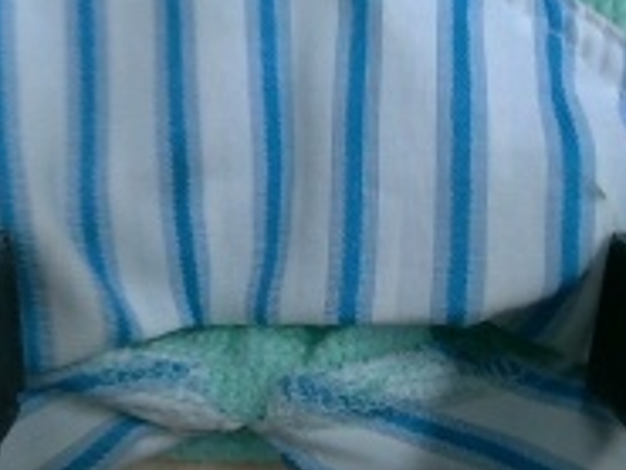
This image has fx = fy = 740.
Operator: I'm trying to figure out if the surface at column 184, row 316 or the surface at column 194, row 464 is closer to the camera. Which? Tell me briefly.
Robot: The surface at column 184, row 316.
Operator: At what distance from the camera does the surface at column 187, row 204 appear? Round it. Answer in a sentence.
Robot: I'd estimate 9 cm.
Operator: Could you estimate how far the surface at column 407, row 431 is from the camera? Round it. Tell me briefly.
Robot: Close to 9 cm.
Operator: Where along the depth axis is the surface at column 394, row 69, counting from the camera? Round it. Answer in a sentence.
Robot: I'd say 9 cm.
